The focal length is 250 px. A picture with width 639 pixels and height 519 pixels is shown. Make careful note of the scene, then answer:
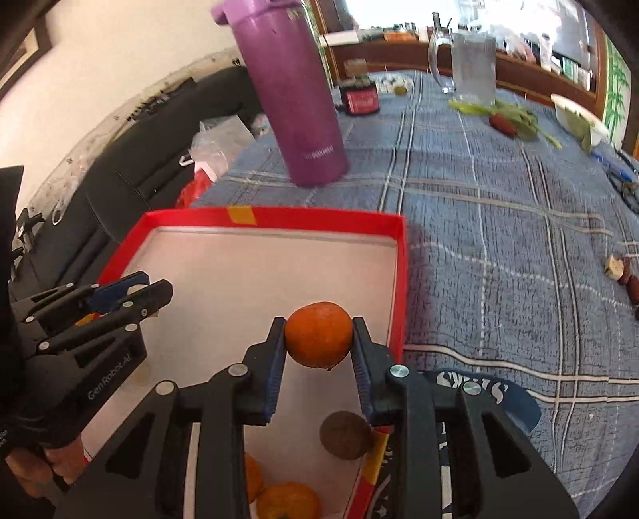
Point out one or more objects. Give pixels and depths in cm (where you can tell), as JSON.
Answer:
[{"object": "brown round fruit", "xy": [345, 434], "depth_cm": 8.9}, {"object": "red-rimmed tray", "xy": [400, 255]}, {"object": "orange mandarin", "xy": [318, 339], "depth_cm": 9.9}, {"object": "glass mug", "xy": [471, 64]}, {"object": "tall purple bottle", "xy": [295, 100], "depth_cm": 16.8}, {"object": "white bowl", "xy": [579, 120]}]

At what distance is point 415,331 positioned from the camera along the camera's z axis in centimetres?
12.5

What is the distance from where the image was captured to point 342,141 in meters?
0.22

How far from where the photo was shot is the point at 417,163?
0.22 meters

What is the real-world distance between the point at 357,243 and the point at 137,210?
0.93m

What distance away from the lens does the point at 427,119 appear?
280mm

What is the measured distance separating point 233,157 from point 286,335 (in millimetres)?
652

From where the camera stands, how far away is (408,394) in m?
0.06

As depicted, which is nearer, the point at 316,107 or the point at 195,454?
the point at 195,454

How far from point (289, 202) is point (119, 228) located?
86.8 cm

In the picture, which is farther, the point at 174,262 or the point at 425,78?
the point at 425,78

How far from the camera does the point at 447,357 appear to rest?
0.359ft

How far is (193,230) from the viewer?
21.7cm

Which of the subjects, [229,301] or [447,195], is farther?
[447,195]

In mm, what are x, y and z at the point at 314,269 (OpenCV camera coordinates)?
(-1, 4, 167)

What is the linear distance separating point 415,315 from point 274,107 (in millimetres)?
192

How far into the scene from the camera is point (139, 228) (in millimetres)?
214

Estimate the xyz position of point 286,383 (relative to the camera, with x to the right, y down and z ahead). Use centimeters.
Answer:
(-1.7, 6.7, 12.5)
